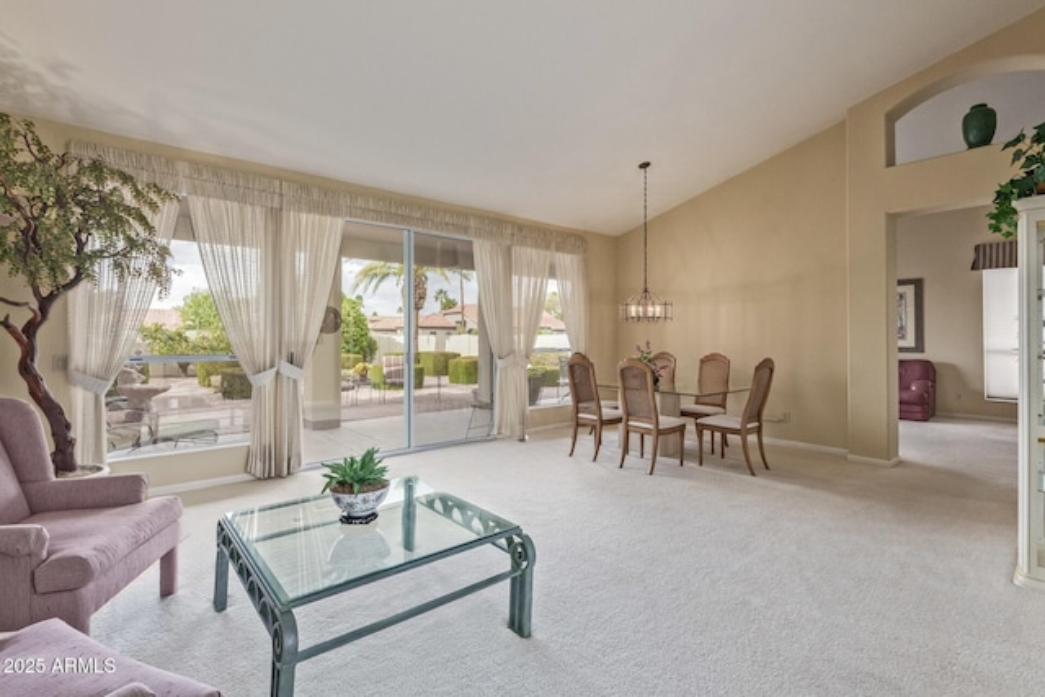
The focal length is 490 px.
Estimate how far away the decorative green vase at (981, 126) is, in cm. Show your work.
Endpoints: (979, 103), (979, 147)
True span ~ 36.3 cm
Apparent span = 147 - 103 = 44 px
Distance = focal length * true span / apparent span = 490 * 36.3 / 44 = 404.2 cm
